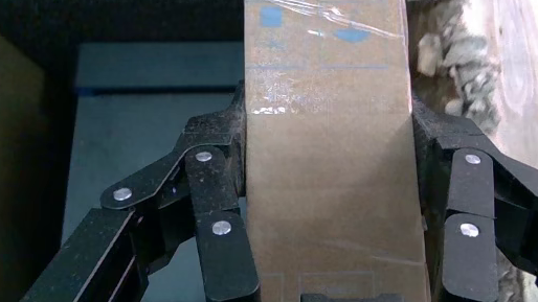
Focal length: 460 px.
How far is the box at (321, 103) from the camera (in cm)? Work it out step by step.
Real size ~ 5.2 cm
Endpoints: (247, 110), (410, 96)
Size in the image = sqrt((410 - 247)**2 + (110 - 96)**2) = 164 px
Distance from the camera = focal length * real size / size in the image = 460 * 5.2 / 164 = 14.6 cm
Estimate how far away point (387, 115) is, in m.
0.14
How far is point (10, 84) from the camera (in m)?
0.39
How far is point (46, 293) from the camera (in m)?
0.08
